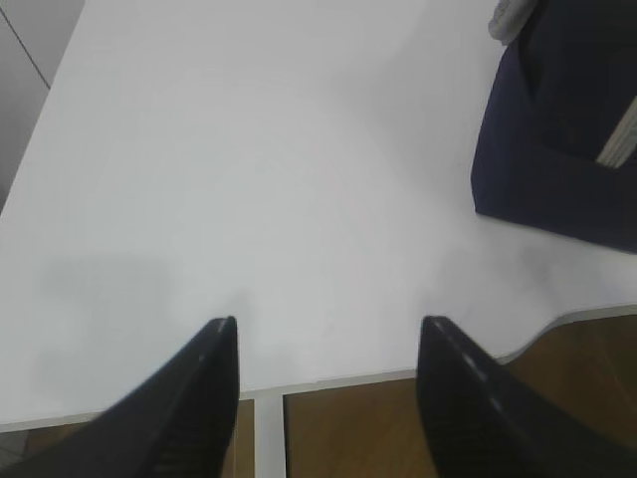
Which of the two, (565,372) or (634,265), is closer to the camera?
(634,265)

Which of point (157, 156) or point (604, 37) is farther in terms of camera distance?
point (157, 156)

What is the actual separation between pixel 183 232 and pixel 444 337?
347 millimetres

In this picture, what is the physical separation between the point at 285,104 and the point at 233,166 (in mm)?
96

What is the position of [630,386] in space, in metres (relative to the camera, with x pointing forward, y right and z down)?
(0.982, 0.621, 0.328)

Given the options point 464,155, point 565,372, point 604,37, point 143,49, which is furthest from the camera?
point 565,372

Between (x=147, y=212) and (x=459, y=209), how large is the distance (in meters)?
0.270

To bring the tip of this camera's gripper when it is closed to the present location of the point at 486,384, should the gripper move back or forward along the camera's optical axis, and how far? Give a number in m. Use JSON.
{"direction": "back", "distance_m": 0.035}

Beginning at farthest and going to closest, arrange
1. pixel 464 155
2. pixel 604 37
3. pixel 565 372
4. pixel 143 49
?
1. pixel 565 372
2. pixel 143 49
3. pixel 464 155
4. pixel 604 37

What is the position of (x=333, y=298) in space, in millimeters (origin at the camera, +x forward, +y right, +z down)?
(369, 12, 57)

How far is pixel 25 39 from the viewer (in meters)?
0.633

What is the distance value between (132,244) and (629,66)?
0.370 meters

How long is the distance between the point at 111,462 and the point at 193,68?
1.799 ft

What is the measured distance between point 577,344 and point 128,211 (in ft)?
3.200

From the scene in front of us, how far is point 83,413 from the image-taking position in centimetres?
33.5

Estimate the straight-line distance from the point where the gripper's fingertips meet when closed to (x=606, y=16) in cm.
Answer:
22.8

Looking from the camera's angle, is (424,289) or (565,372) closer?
(424,289)

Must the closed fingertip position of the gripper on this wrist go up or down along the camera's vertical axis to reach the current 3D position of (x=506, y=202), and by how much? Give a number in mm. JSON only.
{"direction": "up", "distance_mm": 46}

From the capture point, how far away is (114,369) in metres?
0.353

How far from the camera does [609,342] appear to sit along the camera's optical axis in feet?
3.410

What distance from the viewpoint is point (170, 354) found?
0.356 metres

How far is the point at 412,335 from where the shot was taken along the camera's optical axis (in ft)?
1.135

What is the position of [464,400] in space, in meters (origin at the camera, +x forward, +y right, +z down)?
(0.087, 0.026, 0.032)

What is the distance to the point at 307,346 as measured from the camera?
0.350 m

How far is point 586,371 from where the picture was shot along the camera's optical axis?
1009 mm

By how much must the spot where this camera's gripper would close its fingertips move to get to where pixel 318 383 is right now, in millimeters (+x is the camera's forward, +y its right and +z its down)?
(215, -2, 79)

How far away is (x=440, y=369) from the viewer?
0.100m
